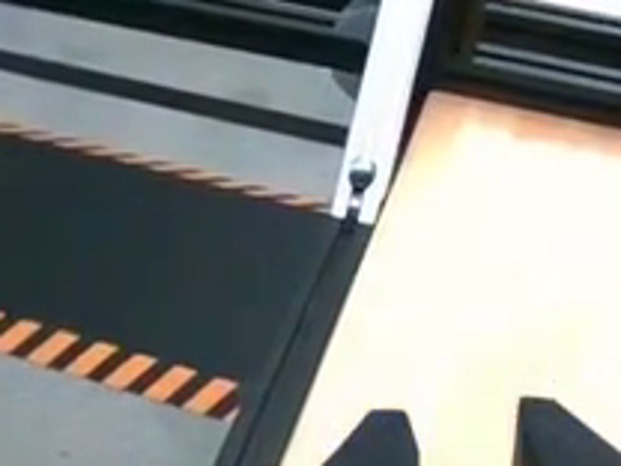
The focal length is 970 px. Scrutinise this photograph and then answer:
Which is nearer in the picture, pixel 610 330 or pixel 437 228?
pixel 610 330

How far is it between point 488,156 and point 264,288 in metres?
1.109

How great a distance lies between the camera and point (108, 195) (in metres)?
1.697

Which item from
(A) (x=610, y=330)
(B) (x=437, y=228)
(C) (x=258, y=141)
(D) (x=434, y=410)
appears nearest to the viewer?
(D) (x=434, y=410)

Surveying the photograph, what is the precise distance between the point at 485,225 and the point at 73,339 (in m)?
1.129

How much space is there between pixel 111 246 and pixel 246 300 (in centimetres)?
25.4

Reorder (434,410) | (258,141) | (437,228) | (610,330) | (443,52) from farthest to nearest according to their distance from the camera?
(258,141)
(443,52)
(437,228)
(610,330)
(434,410)

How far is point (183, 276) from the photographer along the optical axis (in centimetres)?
155.4

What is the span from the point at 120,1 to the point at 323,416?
28.4 centimetres

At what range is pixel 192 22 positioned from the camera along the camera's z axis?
0.513 meters

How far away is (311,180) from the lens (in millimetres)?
1745

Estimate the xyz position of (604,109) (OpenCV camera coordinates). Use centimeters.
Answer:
(14.1, -5.9, 46.5)

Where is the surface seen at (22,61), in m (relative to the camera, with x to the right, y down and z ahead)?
(-0.593, -0.352, 2.013)

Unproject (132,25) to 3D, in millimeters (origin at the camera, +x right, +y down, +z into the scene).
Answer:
(-95, -111, 524)

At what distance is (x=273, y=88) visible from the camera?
196.6cm

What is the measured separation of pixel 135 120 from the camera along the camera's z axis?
187.0 cm

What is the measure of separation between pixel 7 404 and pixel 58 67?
0.884 metres

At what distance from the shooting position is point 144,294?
59.69 inches

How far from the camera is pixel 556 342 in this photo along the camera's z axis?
14.20 inches

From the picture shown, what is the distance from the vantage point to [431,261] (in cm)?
39.2

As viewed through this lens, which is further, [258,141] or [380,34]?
[258,141]

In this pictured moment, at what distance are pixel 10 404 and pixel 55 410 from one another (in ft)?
0.209
